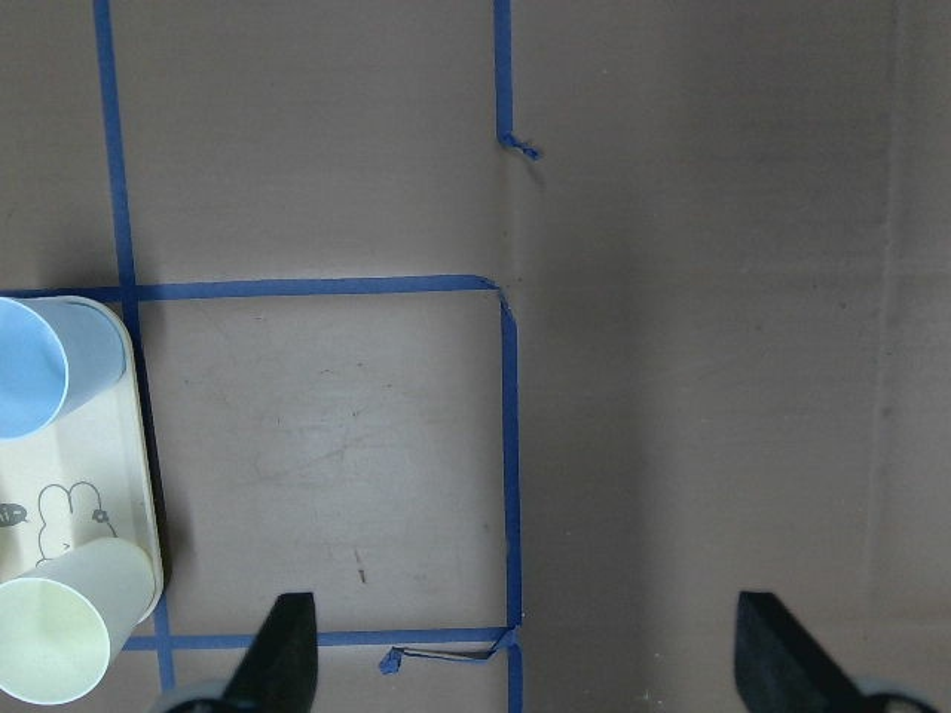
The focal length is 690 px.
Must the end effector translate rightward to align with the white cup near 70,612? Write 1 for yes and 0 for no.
0
